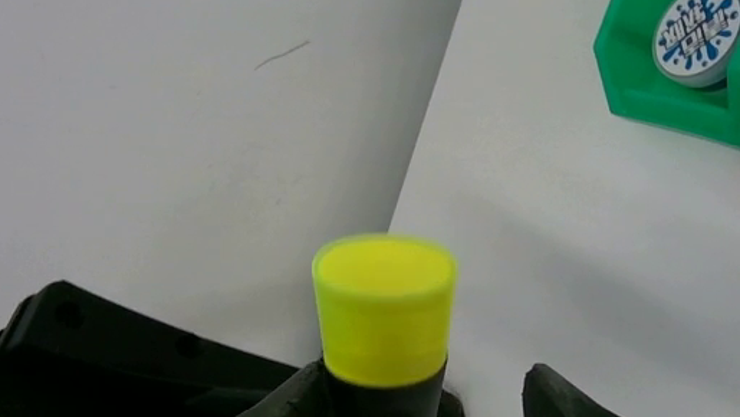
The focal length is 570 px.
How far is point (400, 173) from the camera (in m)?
0.826
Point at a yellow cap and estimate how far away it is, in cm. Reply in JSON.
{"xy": [384, 286], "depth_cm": 9.9}
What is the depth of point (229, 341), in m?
0.811
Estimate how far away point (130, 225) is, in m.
0.654
